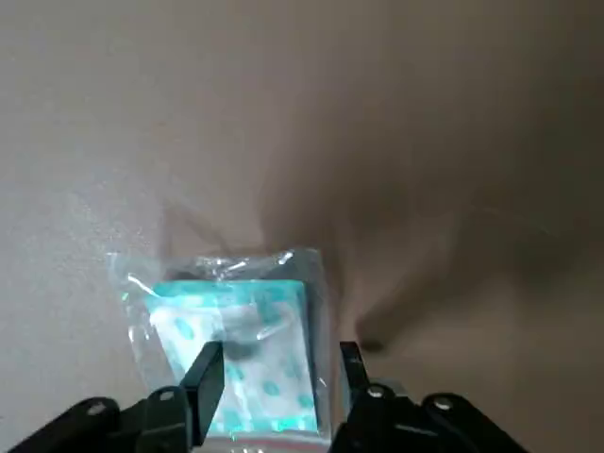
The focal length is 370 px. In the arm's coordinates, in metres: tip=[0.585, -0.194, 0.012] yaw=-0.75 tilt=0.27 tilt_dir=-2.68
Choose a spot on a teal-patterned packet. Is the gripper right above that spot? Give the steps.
Teal-patterned packet: at (240, 354)
Spot straight below the gripper: (284, 349)
Offset right in the image ≈ -0.019 m
Offset up in the image ≈ -0.001 m
Image right, in the arm's axes = (cos(yaw), sin(yaw)) = (cos(-0.75), sin(-0.75)) = (0.732, -0.682)
Image up, in the arm's axes = (-sin(yaw), cos(yaw)) = (0.682, 0.732)
Move = offset right × image right + offset up × image up = -0.019 × (0.732, -0.682) + (-0.001) × (0.682, 0.732) = (-0.015, 0.012) m
New position = tip + move = (0.585, -0.194) + (-0.015, 0.012) = (0.570, -0.182) m
Length of the move = √((-0.015)² + 0.012²) = 0.019 m
Lined up (within 0.02 m)? 0.019 < 0.02, so yes
